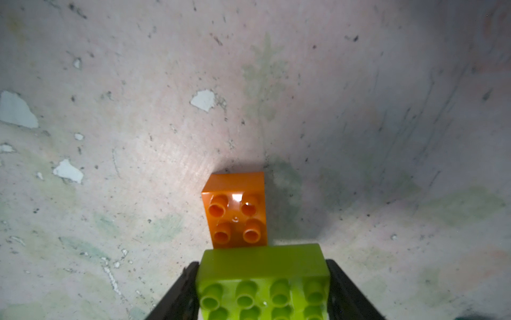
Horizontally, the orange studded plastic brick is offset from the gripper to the left.
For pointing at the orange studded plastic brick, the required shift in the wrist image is up.
